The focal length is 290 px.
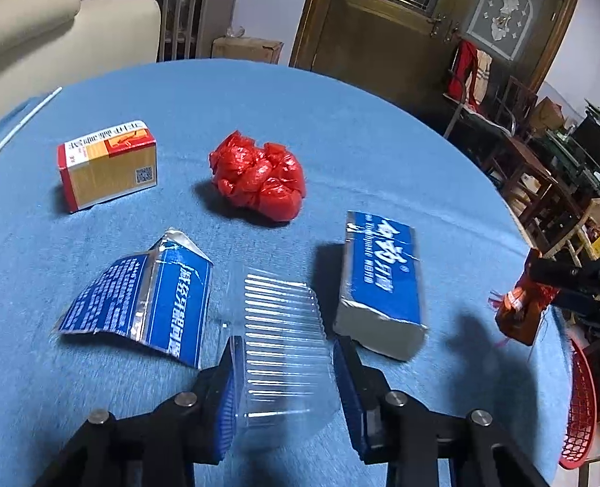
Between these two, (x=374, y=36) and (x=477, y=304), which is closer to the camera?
(x=477, y=304)

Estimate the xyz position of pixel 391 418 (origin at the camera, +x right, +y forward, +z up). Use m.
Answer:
(0.026, 0.067, -0.047)

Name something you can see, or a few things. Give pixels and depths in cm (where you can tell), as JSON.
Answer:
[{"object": "crumpled red plastic bag", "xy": [258, 180], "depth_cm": 20.3}, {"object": "torn blue carton", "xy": [153, 299], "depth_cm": 13.8}, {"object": "clear ribbed plastic cup", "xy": [283, 352]}, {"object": "blue tissue pack", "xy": [382, 281], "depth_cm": 16.4}, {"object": "blue tabletop", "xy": [335, 123], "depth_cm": 38.4}]

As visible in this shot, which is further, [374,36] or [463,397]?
[374,36]

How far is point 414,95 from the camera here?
2.27 m

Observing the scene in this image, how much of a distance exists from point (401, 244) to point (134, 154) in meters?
0.21

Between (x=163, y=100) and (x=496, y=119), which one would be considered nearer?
(x=163, y=100)

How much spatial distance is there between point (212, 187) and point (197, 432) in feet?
0.69

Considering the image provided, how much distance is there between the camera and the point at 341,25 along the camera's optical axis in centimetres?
190.2

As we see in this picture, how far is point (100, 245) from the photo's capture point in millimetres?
175

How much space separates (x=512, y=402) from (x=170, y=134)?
0.42 meters

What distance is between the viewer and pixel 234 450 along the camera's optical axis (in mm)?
118

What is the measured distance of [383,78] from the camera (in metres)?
2.22

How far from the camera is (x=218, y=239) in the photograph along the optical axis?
8.07 inches

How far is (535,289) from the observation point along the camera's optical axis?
0.16 m

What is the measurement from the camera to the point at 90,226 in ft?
0.60

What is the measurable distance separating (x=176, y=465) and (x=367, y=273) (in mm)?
141

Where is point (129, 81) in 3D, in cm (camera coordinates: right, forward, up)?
(-28.1, 37.9, 28.4)
